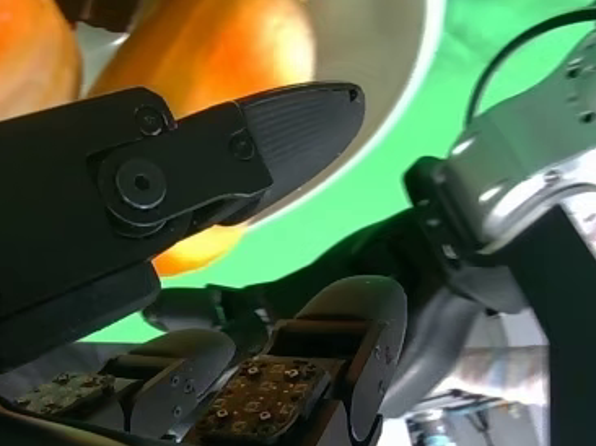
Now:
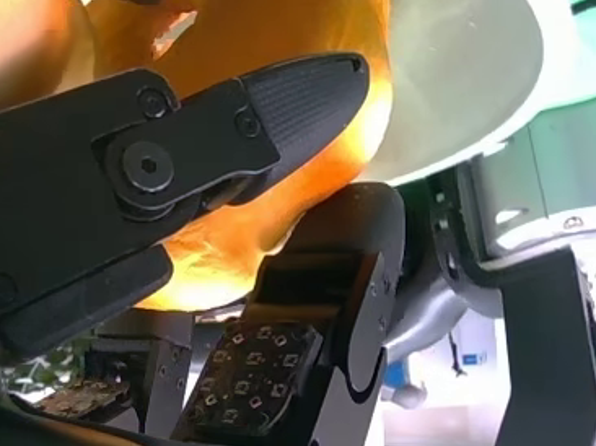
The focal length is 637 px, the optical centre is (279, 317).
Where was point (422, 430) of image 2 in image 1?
out of view
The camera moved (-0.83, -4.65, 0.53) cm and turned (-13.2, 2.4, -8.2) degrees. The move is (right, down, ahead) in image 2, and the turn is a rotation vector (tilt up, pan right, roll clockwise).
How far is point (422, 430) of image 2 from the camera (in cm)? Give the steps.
In image 1: out of view, so can't triangulate
Estimated depth ≈ 620.6 cm
